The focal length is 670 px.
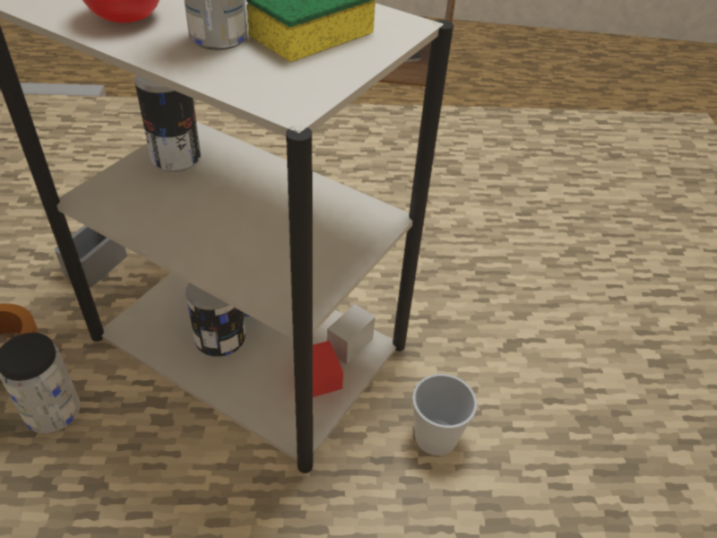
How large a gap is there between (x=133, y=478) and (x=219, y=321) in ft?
0.74

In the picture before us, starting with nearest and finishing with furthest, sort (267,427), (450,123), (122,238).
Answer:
1. (122,238)
2. (267,427)
3. (450,123)

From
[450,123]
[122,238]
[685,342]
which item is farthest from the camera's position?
[450,123]

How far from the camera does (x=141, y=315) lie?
1018 millimetres

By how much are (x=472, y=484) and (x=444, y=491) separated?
39mm

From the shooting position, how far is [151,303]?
103.5 cm

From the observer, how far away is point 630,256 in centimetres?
117.7

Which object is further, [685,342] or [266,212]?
[685,342]

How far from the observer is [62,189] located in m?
1.24

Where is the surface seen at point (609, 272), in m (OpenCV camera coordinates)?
(0.430, 0.005, 1.147)

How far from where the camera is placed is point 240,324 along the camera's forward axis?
95.0cm

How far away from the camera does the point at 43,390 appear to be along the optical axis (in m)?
0.82

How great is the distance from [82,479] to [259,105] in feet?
1.84

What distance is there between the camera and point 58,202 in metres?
0.81

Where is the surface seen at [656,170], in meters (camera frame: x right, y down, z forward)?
(0.612, -0.201, 1.370)

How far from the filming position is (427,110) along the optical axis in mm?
716

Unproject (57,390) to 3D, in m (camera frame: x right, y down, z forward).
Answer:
(-0.376, 0.152, 0.835)

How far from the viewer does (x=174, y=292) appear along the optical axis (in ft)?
3.46

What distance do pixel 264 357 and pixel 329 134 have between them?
604mm

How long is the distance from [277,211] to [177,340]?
29.1 cm

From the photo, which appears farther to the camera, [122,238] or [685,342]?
[685,342]

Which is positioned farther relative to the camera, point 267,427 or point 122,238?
point 267,427

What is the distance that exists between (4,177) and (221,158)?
59.7cm
